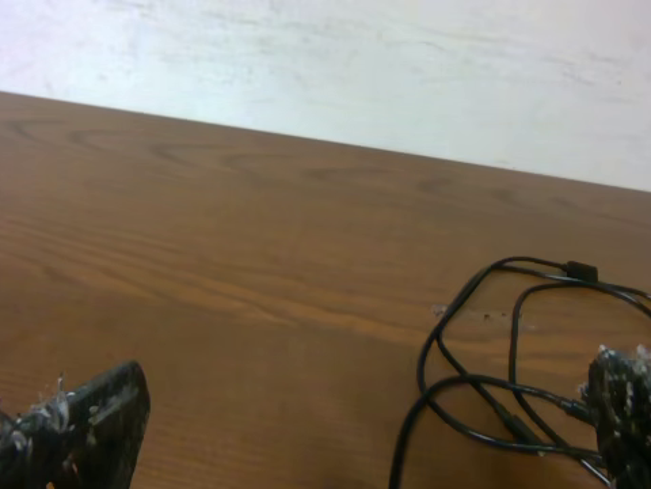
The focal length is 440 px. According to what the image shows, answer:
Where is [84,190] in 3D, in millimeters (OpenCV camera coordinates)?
(-236, -53, 448)

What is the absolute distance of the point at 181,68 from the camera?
608mm

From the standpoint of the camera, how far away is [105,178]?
0.469 metres

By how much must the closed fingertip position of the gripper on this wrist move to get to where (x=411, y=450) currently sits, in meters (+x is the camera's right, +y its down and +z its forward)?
(0.043, 0.083, 0.154)

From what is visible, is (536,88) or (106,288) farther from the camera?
(536,88)

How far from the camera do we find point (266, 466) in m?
0.239

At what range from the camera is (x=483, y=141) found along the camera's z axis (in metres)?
0.569

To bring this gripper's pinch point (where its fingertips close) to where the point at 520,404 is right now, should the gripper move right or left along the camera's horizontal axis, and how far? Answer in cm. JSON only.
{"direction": "right", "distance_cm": 12.0}

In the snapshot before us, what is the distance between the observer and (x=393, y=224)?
17.37 inches

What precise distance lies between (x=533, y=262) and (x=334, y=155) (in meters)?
0.278

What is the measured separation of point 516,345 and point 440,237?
0.464ft

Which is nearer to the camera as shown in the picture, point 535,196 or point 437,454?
point 437,454

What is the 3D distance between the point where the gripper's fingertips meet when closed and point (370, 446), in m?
0.177

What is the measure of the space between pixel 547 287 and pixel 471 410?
0.162 meters

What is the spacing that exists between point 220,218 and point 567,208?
39.0 cm

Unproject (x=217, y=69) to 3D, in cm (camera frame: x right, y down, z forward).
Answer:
(-14.3, -23.3, 59.7)

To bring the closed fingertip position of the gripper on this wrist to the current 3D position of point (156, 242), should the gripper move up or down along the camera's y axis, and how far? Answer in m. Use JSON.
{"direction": "up", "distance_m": 0.036}

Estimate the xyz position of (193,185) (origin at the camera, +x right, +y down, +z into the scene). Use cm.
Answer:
(-13.8, -6.2, 47.2)

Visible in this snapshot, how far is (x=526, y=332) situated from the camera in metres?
0.331

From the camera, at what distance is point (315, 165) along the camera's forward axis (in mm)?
537

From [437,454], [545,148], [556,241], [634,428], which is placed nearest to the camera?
[634,428]

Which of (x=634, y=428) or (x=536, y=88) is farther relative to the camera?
(x=536, y=88)

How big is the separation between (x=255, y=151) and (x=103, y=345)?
1.039ft

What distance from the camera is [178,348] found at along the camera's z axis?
0.300m

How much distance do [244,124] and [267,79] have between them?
0.075m

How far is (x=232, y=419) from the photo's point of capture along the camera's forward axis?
0.260 m

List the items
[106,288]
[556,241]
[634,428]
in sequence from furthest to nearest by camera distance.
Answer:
[556,241] → [106,288] → [634,428]
